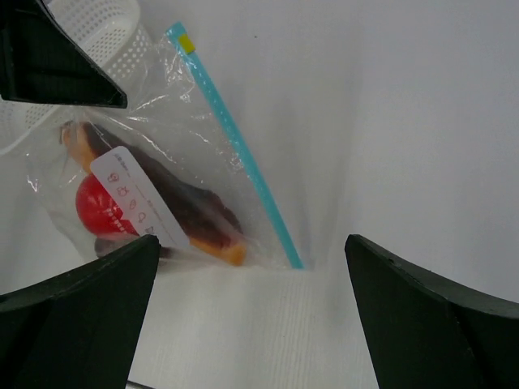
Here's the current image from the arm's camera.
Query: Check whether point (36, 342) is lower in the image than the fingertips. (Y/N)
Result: Y
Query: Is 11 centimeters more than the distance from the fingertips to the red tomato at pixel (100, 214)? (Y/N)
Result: N
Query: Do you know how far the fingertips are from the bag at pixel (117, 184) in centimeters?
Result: about 21.7 centimeters
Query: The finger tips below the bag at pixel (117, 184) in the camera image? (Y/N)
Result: Y
